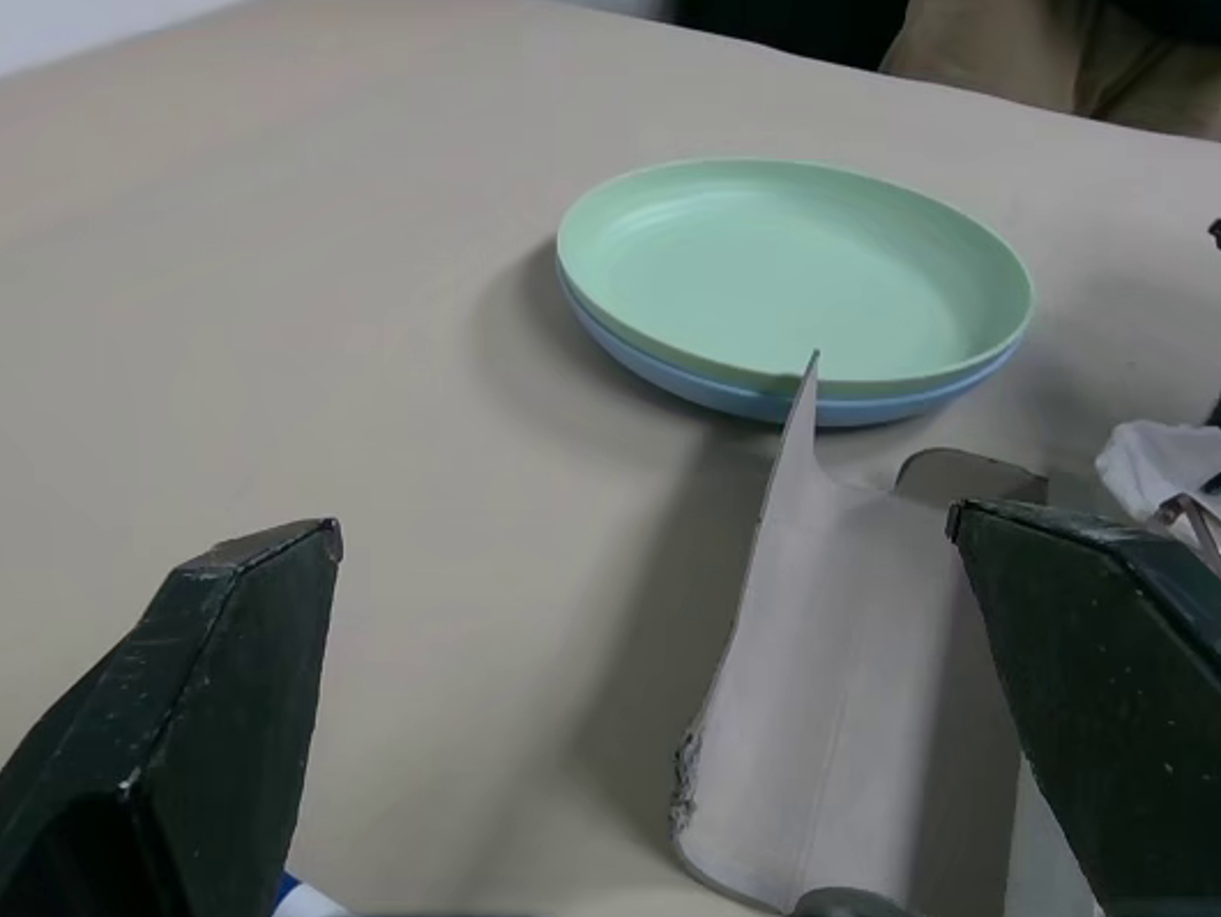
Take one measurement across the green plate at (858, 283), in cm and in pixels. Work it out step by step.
Physical size: about 18.4 cm
Opposite edges: (561, 254), (1033, 301)
Size in the image = sqrt((1033 - 561)^2 + (301 - 254)^2) = 474 px
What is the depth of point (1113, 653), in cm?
7.5
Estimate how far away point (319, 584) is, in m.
0.097
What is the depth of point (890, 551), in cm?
27.2
